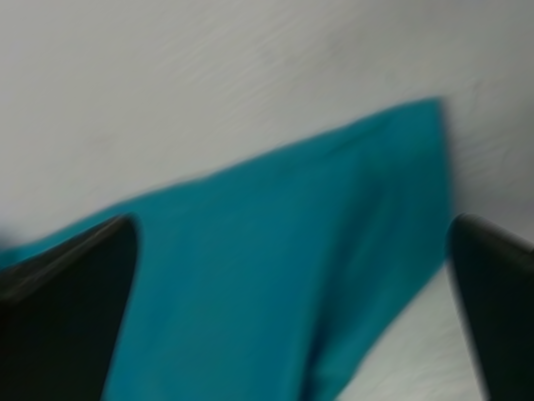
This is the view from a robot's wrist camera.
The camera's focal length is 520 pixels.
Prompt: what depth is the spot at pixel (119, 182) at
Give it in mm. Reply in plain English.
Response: Judging by eye, the spot at pixel (119, 182) is 281 mm from the camera.

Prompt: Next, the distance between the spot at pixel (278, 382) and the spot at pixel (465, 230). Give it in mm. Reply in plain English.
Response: distance from the spot at pixel (278, 382) to the spot at pixel (465, 230) is roughly 143 mm

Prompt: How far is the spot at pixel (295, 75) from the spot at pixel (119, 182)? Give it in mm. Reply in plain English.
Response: Measured point to point, the spot at pixel (295, 75) and the spot at pixel (119, 182) are 115 mm apart.

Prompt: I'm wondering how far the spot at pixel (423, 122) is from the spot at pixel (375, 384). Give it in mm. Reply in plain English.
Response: The estimated distance from the spot at pixel (423, 122) to the spot at pixel (375, 384) is 113 mm.

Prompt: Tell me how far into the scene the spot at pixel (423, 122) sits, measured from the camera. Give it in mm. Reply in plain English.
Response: The spot at pixel (423, 122) appears at a camera distance of 205 mm.

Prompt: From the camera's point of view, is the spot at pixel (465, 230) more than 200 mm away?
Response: No

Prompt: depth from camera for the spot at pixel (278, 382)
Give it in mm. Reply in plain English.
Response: From the lens, the spot at pixel (278, 382) is about 245 mm away.

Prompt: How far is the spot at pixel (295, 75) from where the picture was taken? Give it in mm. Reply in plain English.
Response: The camera is separated from the spot at pixel (295, 75) by 231 mm.

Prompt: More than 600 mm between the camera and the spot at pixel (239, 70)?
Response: No

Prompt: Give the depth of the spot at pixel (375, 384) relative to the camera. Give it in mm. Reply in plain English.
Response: The range from the camera to the spot at pixel (375, 384) is 226 mm.

